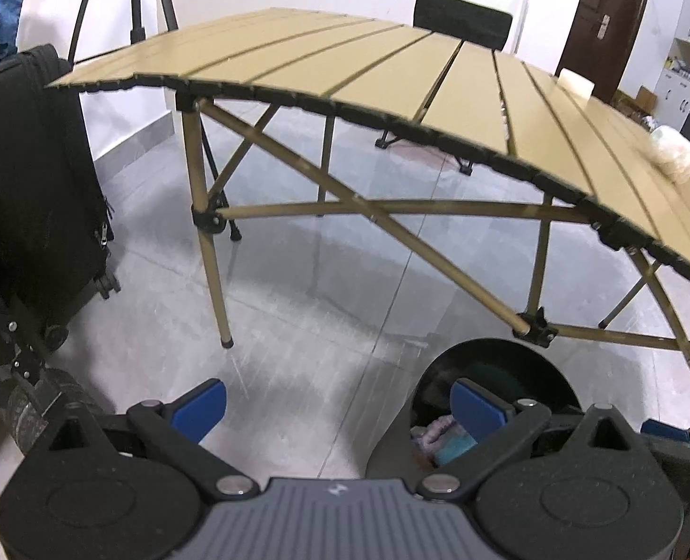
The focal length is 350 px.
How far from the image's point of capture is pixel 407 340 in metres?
0.684

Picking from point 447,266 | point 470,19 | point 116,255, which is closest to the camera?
point 447,266

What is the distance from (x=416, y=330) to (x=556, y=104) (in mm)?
501

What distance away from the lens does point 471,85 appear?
280mm

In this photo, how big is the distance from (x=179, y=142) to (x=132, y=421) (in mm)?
1274

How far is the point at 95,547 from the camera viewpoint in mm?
31

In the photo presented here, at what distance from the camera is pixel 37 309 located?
48.4 centimetres

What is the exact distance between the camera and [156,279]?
0.704 m

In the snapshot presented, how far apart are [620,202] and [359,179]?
35.52 inches

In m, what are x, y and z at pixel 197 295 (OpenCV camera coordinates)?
(-0.309, 0.030, 0.691)

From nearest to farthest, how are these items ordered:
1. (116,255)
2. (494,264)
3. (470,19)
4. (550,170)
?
(550,170) < (116,255) < (494,264) < (470,19)

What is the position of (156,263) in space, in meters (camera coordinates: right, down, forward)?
(-0.437, -0.043, 0.734)

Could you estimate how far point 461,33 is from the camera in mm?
1028

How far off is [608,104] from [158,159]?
14.142ft

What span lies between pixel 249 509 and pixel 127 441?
51 mm

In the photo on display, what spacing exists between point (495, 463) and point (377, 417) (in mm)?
546

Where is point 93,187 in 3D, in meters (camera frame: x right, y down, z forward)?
(-0.464, -0.179, 0.517)

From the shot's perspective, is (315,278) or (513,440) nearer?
(513,440)

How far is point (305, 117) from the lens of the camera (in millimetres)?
1291

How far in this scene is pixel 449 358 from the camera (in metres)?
0.376

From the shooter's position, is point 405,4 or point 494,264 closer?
point 494,264

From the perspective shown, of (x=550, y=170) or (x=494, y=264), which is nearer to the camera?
(x=550, y=170)

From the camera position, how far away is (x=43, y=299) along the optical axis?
0.487 m
